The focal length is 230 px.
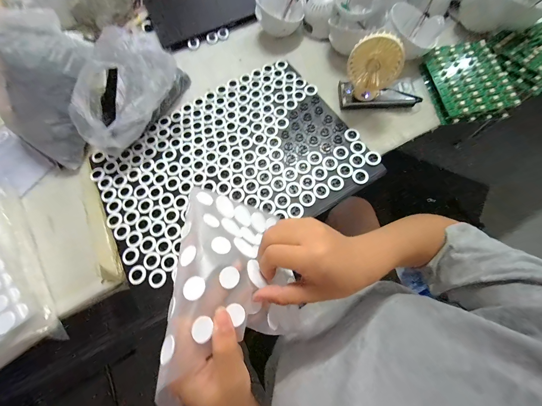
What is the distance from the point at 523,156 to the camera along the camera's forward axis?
1.437ft

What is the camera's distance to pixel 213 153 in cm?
46.0

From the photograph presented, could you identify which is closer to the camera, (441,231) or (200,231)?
(200,231)

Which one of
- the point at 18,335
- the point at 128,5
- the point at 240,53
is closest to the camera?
the point at 18,335

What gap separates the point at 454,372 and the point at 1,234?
0.65 m

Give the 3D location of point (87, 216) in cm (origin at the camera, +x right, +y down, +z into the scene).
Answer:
(-34.8, 2.7, 43.9)

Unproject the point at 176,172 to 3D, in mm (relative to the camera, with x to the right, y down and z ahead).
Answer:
(-184, -60, 451)

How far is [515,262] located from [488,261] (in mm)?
21

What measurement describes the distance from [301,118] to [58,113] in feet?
1.52

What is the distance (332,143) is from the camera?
0.45 metres

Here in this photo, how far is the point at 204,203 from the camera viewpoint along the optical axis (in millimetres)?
243

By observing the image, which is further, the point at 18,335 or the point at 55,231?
the point at 55,231

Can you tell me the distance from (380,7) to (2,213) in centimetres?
81.5

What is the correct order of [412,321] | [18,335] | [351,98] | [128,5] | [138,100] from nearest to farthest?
[412,321]
[18,335]
[138,100]
[351,98]
[128,5]

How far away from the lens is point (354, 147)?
44.1 cm

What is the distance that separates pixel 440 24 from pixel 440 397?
2.036 feet

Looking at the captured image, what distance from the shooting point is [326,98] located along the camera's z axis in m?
0.50

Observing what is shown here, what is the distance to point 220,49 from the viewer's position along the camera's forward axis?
58.5 centimetres

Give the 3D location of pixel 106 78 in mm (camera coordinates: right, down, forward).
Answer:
(-321, -242, 451)

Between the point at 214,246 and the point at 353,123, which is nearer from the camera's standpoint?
the point at 214,246

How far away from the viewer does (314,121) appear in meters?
0.47

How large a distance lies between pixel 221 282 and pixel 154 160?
14.36 inches

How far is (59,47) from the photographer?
41.6cm
